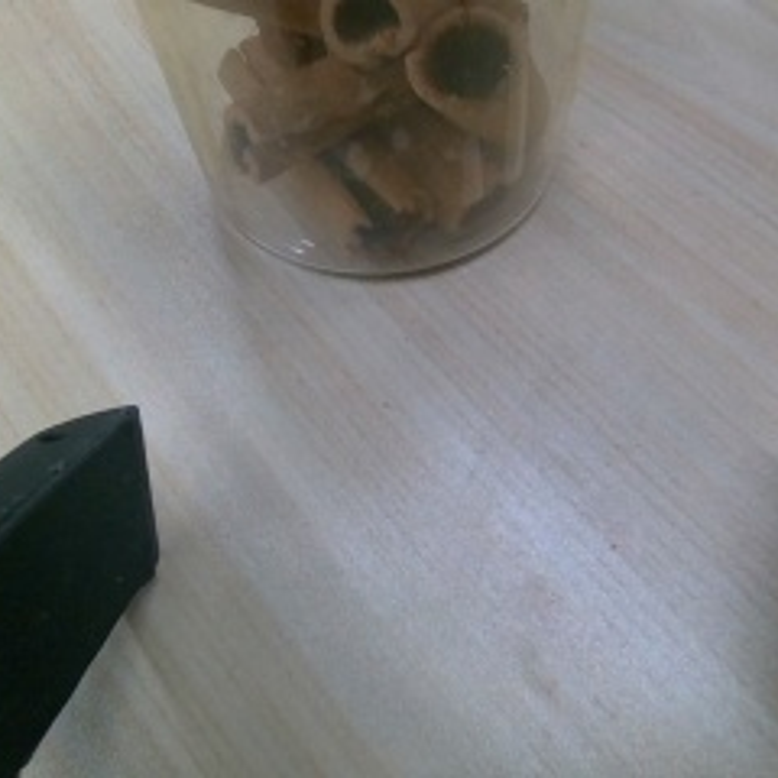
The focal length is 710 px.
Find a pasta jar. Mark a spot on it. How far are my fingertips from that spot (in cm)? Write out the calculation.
Where the fingertips would meet: pixel (485, 429), depth ~ 11.2 cm
Pasta jar: pixel (371, 108), depth ~ 9.4 cm
Forward = object depth - fingertip depth = 9.4 - 11.2 = -1.8 cm
Right of the fingertips ~ -1.7 cm
Down from the fingertips ~ -4.4 cm
Distance = sqrt(forward**2 + right**2 + down**2) = sqrt((-1.8)**2 + (-1.7)**2 + (-4.4)**2) = 5.0 cm
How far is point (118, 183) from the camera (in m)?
0.127
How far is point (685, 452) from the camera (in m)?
0.104
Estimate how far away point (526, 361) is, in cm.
11.1
